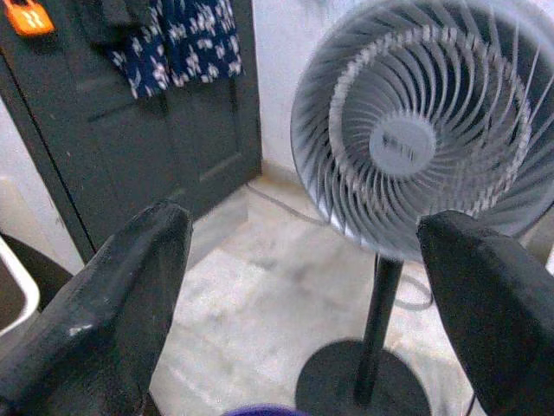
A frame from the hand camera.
<question>How much further from the camera does the point at column 200, row 334 appear to be than the point at column 378, row 327? Reply in plain English.</question>
<answer>Measured from the camera, the point at column 200, row 334 sits behind the point at column 378, row 327 by 0.298 m.</answer>
<question>How far from the camera would you say the point at column 488, row 23 is? Reply in plain English.</question>
<answer>The point at column 488, row 23 has a depth from the camera of 0.278 m.</answer>
<question>Quick one: depth of the point at column 195, row 77? Reply in plain English.</question>
<answer>The image puts the point at column 195, row 77 at a depth of 1.026 m.</answer>
<question>Report the depth value at the point at column 174, row 123. Reply in plain English.</question>
<answer>The distance between the lens and the point at column 174, row 123 is 1.083 m.</answer>
